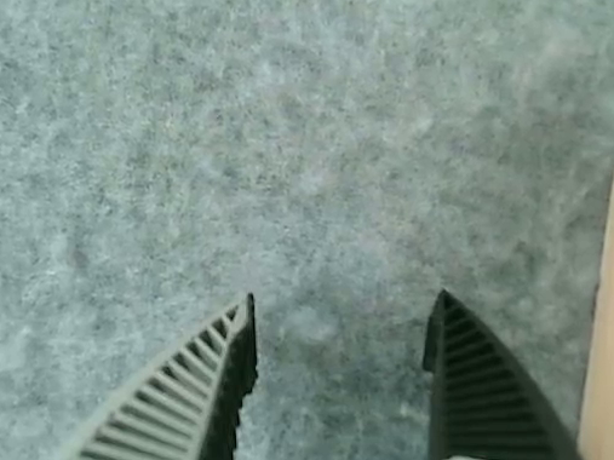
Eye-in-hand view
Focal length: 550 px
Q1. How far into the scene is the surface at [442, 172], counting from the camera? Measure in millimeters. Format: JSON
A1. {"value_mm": 142}

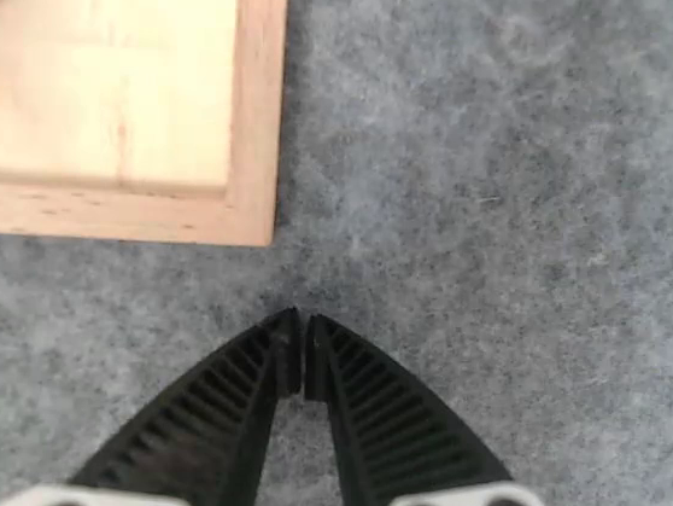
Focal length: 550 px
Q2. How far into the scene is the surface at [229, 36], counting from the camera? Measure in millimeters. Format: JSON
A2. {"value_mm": 110}

